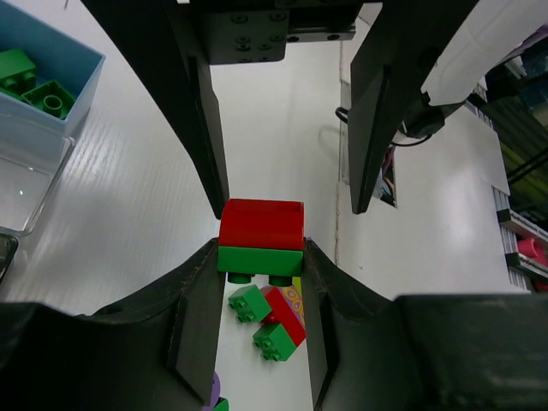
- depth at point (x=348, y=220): 19.0 in
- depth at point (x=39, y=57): 11.1 in
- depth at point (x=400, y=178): 23.4 in
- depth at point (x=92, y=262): 11.3 in
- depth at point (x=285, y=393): 13.8 in
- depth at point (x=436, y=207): 25.0 in
